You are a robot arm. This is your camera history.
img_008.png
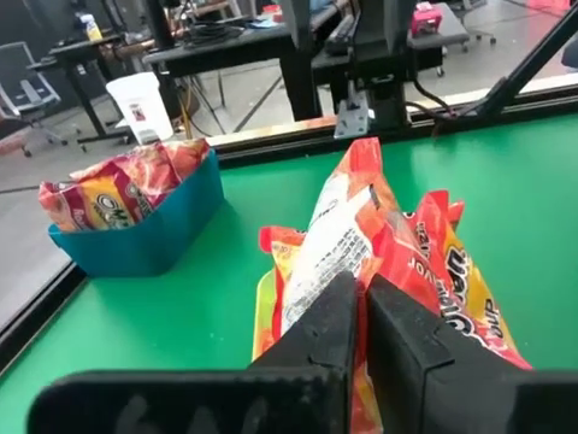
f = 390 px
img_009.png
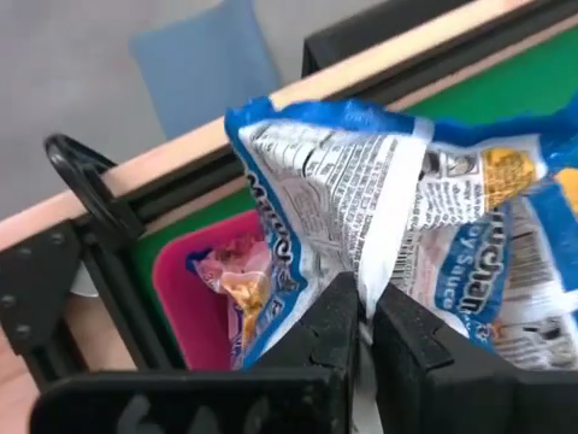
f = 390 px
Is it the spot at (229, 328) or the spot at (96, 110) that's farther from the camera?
The farther one is the spot at (96, 110).

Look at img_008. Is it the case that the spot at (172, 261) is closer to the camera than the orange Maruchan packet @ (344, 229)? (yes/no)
no

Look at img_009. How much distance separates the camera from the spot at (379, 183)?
I'd estimate 4.2 in.

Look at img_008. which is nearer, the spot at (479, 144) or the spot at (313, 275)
The spot at (313, 275) is nearer the lens.

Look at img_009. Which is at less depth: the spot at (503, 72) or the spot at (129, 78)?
The spot at (503, 72), it seems.

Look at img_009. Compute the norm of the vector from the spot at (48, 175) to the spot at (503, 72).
About 45.6 in, straight-line.

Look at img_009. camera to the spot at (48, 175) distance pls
It's 43.7 in away.

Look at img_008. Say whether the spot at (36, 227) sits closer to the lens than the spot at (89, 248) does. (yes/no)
no

